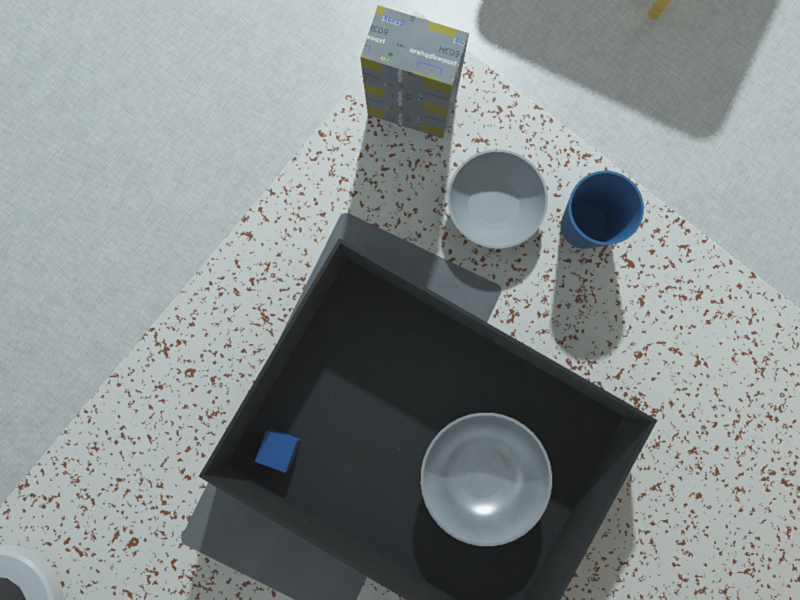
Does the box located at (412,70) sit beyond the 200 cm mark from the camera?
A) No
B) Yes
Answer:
A
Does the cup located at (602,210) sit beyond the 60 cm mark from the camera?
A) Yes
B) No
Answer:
A
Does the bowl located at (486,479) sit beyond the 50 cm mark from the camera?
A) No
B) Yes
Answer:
B
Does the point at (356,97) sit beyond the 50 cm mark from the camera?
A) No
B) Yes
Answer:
B
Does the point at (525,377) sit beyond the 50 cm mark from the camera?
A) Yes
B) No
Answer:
A
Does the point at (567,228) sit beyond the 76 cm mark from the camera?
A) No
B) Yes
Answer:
B
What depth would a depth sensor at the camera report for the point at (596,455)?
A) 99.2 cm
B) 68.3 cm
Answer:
A
